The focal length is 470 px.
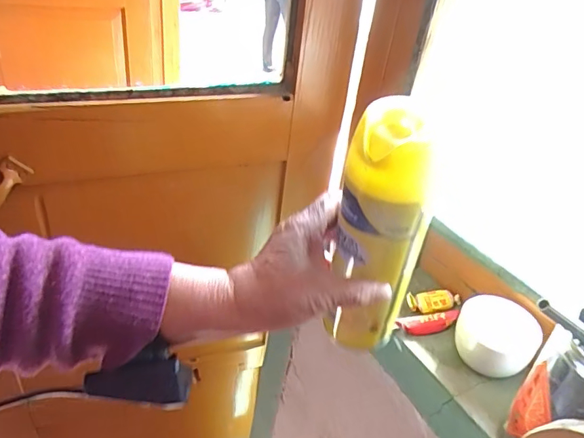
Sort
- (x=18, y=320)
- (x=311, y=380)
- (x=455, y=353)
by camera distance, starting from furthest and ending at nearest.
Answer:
1. (x=311, y=380)
2. (x=455, y=353)
3. (x=18, y=320)

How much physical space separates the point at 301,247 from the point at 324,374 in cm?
34.7

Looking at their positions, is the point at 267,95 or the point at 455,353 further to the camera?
the point at 267,95

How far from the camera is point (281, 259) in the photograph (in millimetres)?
336

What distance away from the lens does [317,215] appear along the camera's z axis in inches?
14.11

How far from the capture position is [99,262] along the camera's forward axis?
1.036 ft

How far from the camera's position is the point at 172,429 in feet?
2.797

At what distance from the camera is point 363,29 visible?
1.888 ft

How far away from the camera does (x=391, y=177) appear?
292 mm

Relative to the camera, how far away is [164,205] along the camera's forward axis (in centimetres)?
60.0

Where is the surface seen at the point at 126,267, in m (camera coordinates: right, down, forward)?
(-0.114, 0.034, 0.317)

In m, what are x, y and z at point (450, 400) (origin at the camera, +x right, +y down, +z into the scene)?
(0.144, 0.165, 0.428)

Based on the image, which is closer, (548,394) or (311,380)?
(548,394)

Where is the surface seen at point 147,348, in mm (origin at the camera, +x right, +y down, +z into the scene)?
(-101, 90, 322)

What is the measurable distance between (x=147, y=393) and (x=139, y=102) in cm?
33.7

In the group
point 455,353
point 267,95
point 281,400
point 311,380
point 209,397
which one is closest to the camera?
point 455,353

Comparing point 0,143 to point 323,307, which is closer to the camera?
point 323,307

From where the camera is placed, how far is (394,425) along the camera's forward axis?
1.687 ft

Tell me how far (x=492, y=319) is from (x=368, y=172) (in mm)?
244

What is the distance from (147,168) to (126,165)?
25 mm

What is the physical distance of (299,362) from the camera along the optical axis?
66.9cm

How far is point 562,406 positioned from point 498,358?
0.277 ft

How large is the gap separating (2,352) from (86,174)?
288 mm
